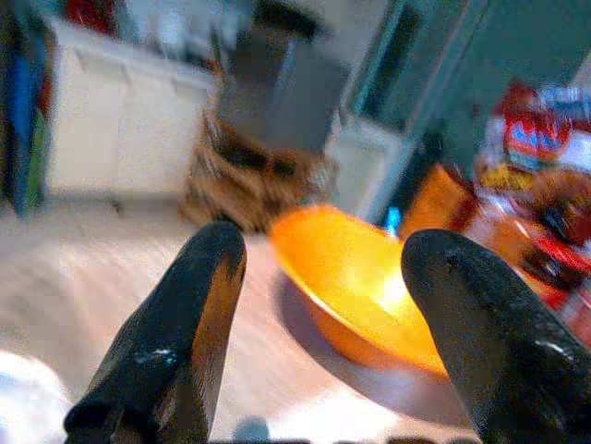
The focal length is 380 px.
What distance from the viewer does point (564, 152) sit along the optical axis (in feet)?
1.186

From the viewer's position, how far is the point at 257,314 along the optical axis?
0.259m

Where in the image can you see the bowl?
(370, 287)

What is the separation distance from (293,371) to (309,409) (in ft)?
0.085

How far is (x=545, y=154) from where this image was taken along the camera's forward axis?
0.370 metres

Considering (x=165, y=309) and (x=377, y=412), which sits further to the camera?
(x=377, y=412)

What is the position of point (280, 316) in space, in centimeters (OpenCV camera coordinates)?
(-1.1, 7.1, 26.7)

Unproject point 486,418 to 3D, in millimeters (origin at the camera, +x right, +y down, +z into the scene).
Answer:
(34, 36, 67)

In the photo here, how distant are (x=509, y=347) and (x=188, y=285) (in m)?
0.056

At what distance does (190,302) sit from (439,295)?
0.053 m

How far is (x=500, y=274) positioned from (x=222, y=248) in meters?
0.057

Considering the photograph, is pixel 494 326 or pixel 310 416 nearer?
pixel 494 326

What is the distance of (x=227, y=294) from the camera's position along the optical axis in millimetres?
82

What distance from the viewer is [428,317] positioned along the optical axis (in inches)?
3.67

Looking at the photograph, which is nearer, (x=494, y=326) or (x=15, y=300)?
(x=494, y=326)

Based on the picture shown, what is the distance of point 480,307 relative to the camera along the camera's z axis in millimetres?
68

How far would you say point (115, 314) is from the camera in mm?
210

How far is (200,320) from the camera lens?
0.064m
